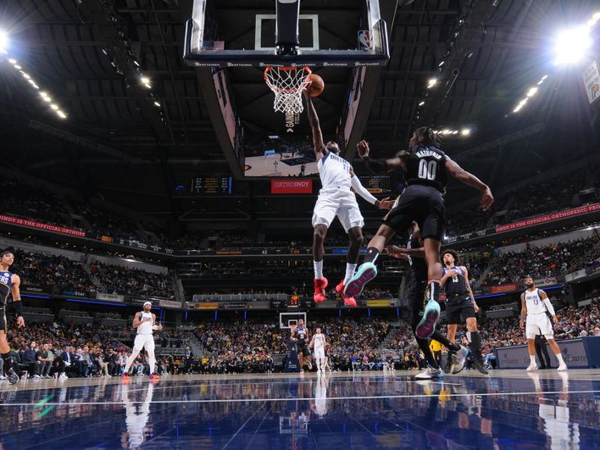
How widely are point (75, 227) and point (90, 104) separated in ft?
34.0

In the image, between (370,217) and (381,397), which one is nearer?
(381,397)

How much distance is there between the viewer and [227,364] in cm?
2371

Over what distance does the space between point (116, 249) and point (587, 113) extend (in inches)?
1387

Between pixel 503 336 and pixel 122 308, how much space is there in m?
27.5

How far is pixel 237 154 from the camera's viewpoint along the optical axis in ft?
71.5

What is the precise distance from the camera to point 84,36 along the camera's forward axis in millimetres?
18733

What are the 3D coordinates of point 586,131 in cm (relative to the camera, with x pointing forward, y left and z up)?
(2940, -2011, 655)

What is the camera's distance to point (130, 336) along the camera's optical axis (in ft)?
95.1

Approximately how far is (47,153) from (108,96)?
38.5ft

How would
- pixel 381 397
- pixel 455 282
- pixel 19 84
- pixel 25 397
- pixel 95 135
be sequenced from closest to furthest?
pixel 381 397
pixel 25 397
pixel 455 282
pixel 19 84
pixel 95 135

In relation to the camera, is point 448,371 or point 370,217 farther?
point 370,217

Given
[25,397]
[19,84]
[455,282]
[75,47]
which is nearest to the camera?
[25,397]

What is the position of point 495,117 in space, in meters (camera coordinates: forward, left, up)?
(28.04, -13.08, 7.20)

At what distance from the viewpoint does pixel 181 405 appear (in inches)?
126

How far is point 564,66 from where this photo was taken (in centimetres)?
2236

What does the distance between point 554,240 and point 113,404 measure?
3493 cm

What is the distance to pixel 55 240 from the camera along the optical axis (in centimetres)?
3154

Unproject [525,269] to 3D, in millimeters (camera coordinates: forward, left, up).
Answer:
(30100, -16242, -3230)

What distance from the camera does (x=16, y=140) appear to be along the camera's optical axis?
96.9 ft

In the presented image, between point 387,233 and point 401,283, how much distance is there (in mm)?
33535

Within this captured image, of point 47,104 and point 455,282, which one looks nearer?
point 455,282

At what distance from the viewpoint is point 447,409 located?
2.47 m
